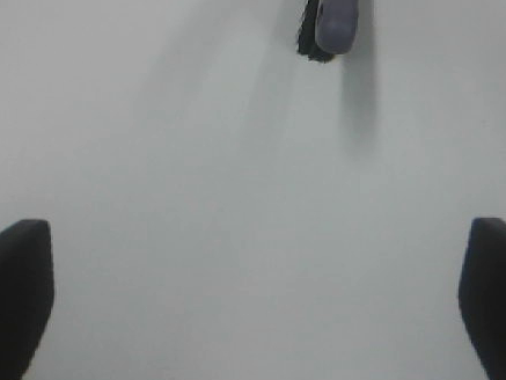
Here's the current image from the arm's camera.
Centering the tool tip on the brush handle at (336, 21) calls for a sideways translation of 5.6 cm to the right.
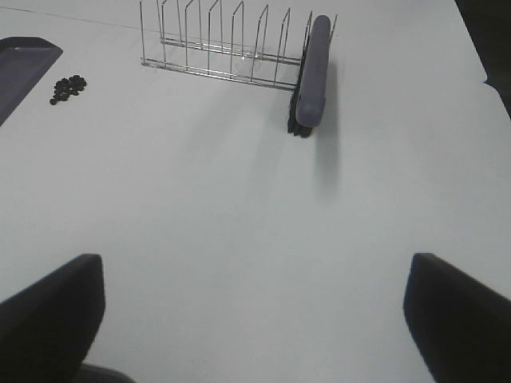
Centering the tool tip on the brush handle at (313, 85) calls for a sideways translation of 6.5 cm to the right.
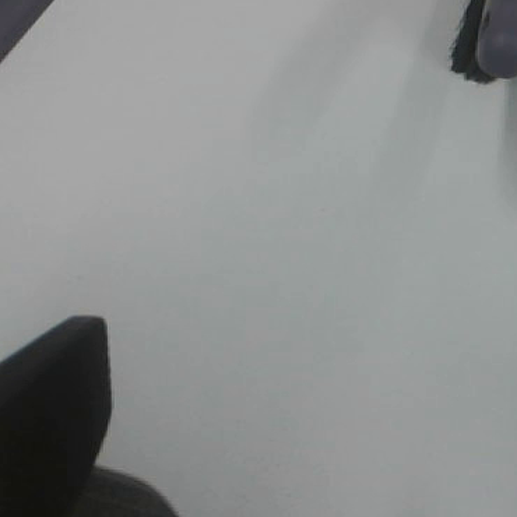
Centering the tool tip on the brush handle at (507, 17) calls for a sideways translation of 8.2 cm to the right.
